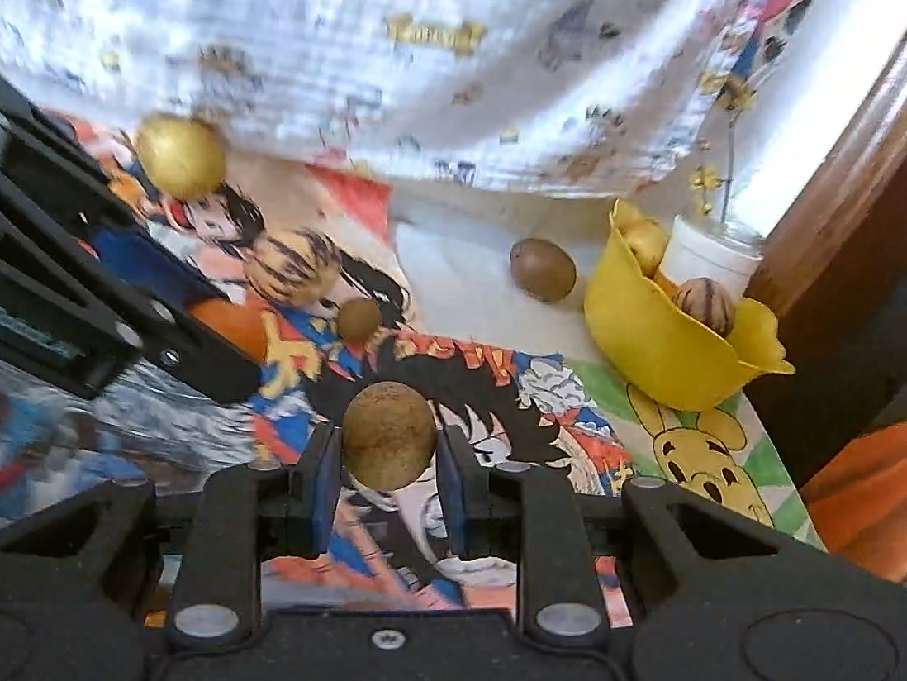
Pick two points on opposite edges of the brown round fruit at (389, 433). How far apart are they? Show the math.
Actual span ≈ 2.8 cm
Opposite edges: (389, 382), (389, 494)
Span in the image = 494 - 382 = 112 px
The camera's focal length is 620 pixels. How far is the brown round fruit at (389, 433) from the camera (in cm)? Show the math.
Depth = focal length × actual span / span in the image = 620 × 2.8 / 112 = 15.5 cm
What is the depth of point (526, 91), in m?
0.452
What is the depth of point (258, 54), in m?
0.375
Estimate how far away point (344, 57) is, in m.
0.390
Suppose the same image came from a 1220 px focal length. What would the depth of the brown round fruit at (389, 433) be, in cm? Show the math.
Depth = focal length × actual span / span in the image = 1220 × 2.8 / 112 = 30.5 cm
